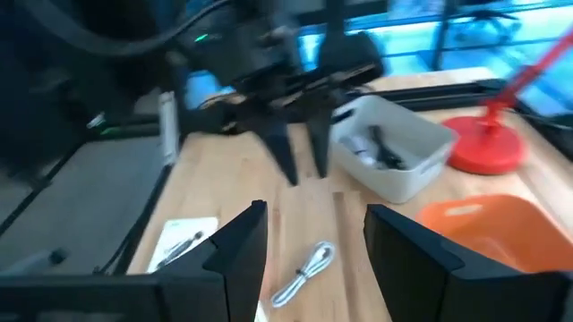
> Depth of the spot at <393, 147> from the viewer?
roughly 56.2cm
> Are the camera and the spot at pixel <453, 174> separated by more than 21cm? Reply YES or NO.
YES
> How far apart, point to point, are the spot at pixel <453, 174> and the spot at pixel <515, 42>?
roughly 339.4cm
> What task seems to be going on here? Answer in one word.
Sorting
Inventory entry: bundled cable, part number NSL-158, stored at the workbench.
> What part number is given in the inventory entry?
Part number NSL-158
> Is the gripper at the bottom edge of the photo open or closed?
The gripper is open, with a gap between its two fingers.
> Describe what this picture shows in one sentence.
A robot's wrist camera looks past its black gripper fingers at a wooden table with a bundled white cable, a whitish bin holding dark items, an orange container and a red stand, while another dark robot arm reaches in from above.
